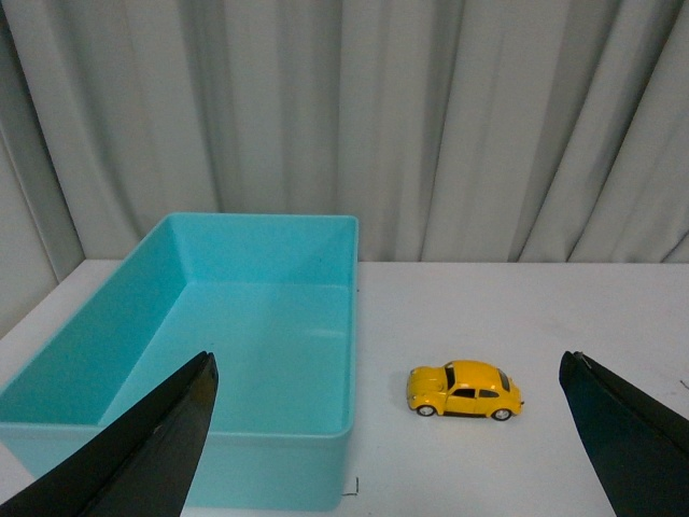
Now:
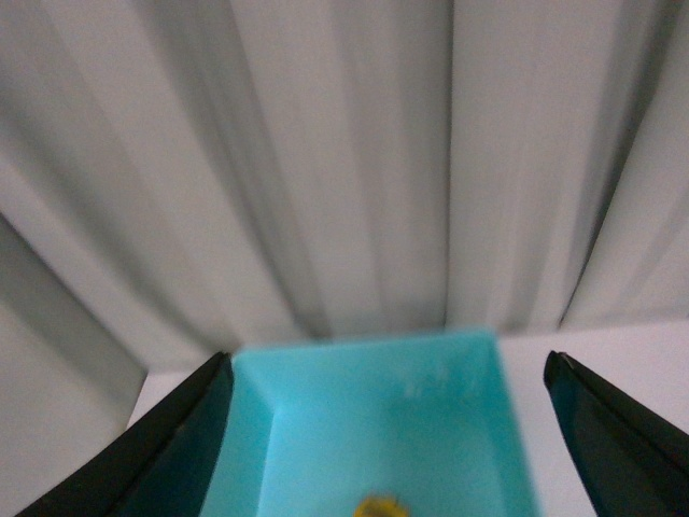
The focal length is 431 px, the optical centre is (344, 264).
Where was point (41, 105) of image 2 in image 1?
[105, 38]
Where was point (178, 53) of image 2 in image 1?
[196, 24]
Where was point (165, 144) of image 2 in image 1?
[173, 74]
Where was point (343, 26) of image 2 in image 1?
[287, 27]
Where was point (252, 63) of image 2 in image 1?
[235, 36]
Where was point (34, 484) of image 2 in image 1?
out of view
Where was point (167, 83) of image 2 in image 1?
[186, 35]
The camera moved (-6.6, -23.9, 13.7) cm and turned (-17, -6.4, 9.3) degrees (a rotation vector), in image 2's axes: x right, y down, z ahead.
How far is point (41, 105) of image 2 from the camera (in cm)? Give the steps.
Match in image 1: (105, 38)
Lens distortion: small
Without the rotation = (105, 38) rotated by (17, 6.4, -9.3) degrees = (73, -88)
Disparity in y = -88 - 105 = -193 px
Pixels from centre = -88 - 264 = -352 px
Depth = (focal length * move down - pixels from centre * move ahead) / disparity = (431 * (-23.9) - (-352) * 13.7) / (-193) = (-10300.9 - (-4822.4)) / (-193) = -5478.5 / (-193) = 28.4 cm
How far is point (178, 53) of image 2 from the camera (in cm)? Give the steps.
Match in image 1: (196, 24)
Lens distortion: small
Without the rotation = (196, 24) rotated by (17, 6.4, -9.3) degrees = (165, -134)
Disparity in y = -134 - 53 = -187 px
Pixels from centre = -134 - 264 = -398 px
Depth = (focal length * move down - pixels from centre * move ahead) / disparity = (431 * (-23.9) - (-398) * 13.7) / (-187) = (-10300.9 - (-5452.6)) / (-187) = -4848.3 / (-187) = 25.9 cm
